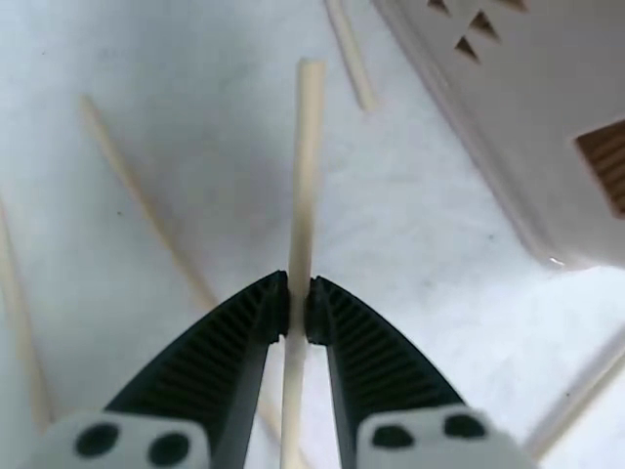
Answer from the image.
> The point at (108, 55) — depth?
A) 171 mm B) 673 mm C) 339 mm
A)
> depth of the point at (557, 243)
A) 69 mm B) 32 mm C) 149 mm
C)
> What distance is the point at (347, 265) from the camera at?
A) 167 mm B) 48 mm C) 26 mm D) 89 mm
A)
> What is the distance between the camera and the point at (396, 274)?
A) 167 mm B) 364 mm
A)
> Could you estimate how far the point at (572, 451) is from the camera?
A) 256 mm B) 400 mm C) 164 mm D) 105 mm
C)
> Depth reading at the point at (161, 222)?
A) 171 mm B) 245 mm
A)
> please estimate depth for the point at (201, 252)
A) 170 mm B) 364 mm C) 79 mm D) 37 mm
A)
